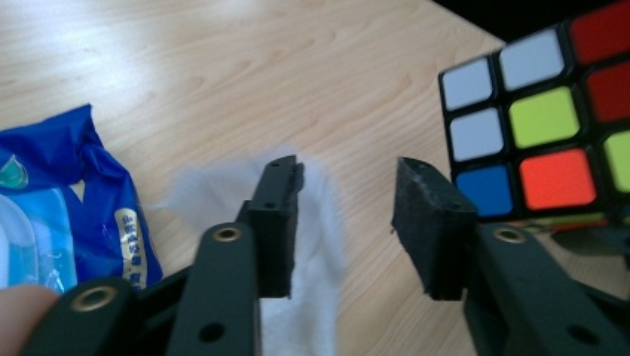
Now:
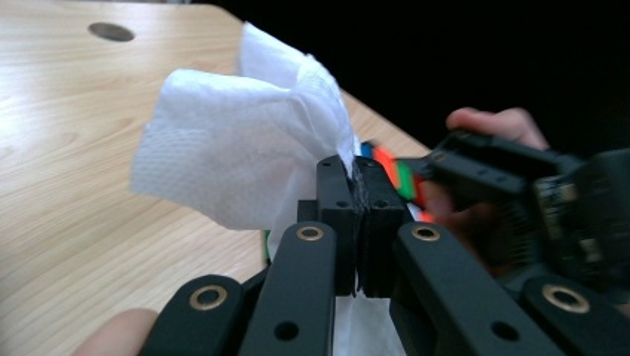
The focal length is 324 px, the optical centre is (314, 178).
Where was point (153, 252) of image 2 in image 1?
hidden
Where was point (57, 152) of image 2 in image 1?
[189, 95]
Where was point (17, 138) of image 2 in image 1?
[156, 83]
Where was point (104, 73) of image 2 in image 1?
[220, 18]
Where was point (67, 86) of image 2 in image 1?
[190, 33]
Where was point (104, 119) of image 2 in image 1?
[225, 62]
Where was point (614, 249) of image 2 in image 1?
out of view
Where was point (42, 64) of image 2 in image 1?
[168, 14]
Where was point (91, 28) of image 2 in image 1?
out of view
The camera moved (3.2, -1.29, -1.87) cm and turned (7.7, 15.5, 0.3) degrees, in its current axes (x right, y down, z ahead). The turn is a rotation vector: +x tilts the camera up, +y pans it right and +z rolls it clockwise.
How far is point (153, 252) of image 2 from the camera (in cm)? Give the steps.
Match in image 1: hidden, so can't triangulate
Estimated depth ≈ 21.9 cm
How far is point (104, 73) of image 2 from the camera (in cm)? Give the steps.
Match in image 1: (220, 18)
Lens distortion: small
With the camera's turn undone = (220, 18) rotated by (-7.7, -15.5, -0.3) degrees = (122, 54)
Parallax in y = 54 − 73 = -19 px
Pixels from centre = 54 − 178 = -124 px
Depth = (focal length × move down − pixels from centre × move ahead) ÷ parallax = (324 × (-1.29) − (-124) × (-1.87)) ÷ (-19) = (-417.96 − 231.88) ÷ (-19) = -649.84 ÷ (-19) = 34.2 cm
